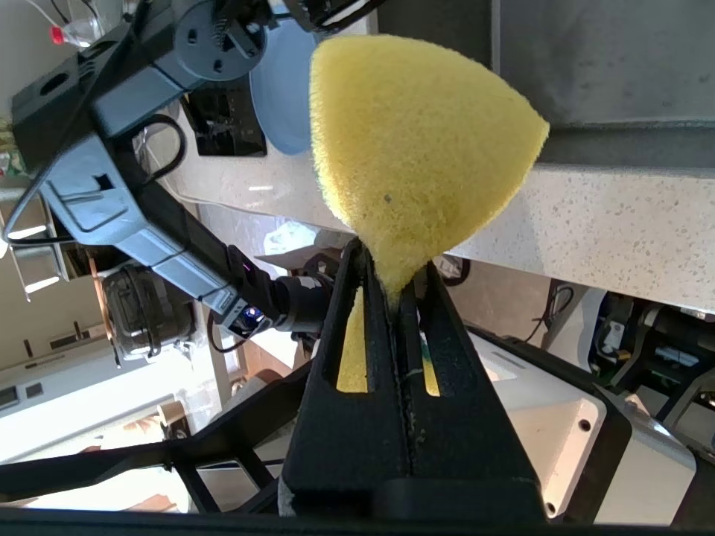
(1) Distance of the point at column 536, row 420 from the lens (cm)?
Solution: The point at column 536, row 420 sits about 43.3 cm away.
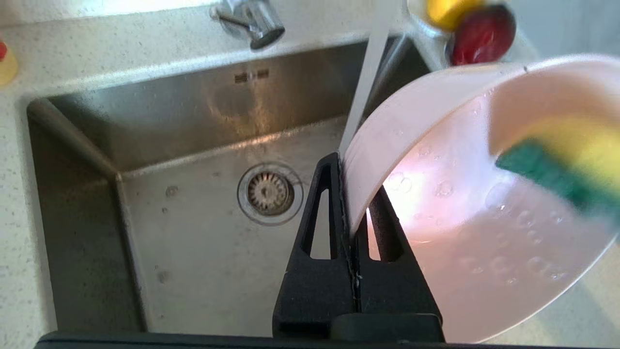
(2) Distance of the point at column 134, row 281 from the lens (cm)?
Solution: The point at column 134, row 281 sits about 48.5 cm away.
